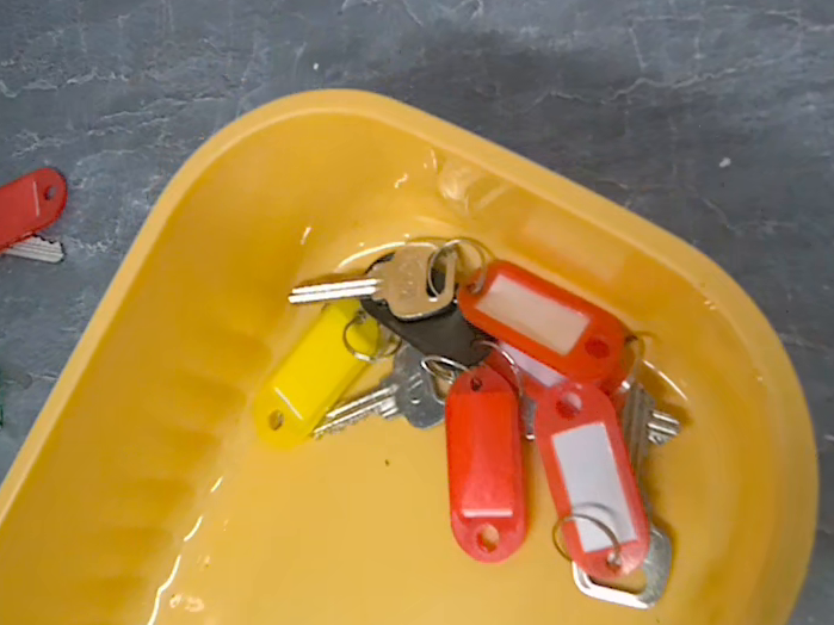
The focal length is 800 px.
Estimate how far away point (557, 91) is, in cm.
24.5
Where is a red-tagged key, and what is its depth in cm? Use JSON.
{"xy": [485, 402], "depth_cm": 21.8}
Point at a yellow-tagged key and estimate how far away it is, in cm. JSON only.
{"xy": [333, 353], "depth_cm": 24.2}
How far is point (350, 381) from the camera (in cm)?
24.0
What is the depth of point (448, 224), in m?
0.237
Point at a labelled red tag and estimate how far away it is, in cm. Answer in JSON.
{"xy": [23, 204], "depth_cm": 29.8}
